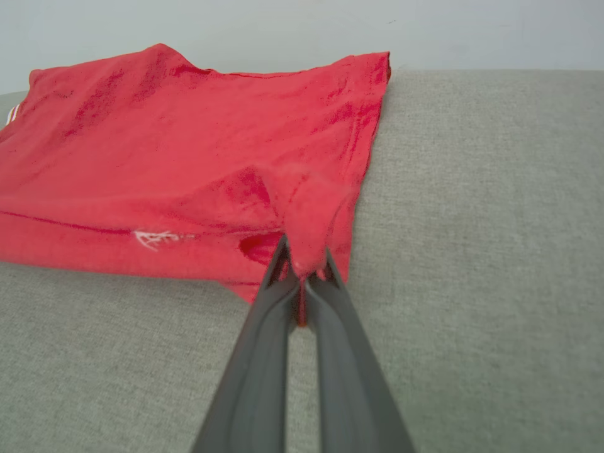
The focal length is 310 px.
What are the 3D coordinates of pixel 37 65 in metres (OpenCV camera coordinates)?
(-0.547, -0.334, 0.596)

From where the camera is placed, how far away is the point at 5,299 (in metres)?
0.183

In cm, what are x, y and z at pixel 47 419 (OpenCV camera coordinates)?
(-12.4, 9.4, 14.1)

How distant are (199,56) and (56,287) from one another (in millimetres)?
462

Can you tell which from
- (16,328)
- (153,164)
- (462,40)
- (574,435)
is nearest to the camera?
(574,435)

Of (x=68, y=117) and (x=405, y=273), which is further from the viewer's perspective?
(x=68, y=117)

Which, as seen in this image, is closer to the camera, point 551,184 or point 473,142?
point 551,184

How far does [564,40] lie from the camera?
382 millimetres

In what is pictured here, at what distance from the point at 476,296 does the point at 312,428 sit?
97 mm

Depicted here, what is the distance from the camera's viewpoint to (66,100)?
32.5cm

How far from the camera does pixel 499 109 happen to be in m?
0.234

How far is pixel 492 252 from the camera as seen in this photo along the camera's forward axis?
16.0cm

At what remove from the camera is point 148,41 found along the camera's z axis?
506mm

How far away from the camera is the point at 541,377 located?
12.6 cm

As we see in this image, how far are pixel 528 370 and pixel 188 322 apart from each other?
0.158 metres

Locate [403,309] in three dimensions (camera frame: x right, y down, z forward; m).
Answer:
(0.049, 0.040, 0.148)

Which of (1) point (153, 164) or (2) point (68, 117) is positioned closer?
(1) point (153, 164)

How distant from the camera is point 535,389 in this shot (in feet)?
0.408

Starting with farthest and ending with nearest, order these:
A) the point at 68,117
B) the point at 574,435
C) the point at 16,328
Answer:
the point at 68,117 → the point at 16,328 → the point at 574,435

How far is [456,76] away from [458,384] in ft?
0.870

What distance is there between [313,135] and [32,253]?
20.6cm

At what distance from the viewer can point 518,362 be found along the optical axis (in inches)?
5.14

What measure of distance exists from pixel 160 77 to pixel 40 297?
0.253 m
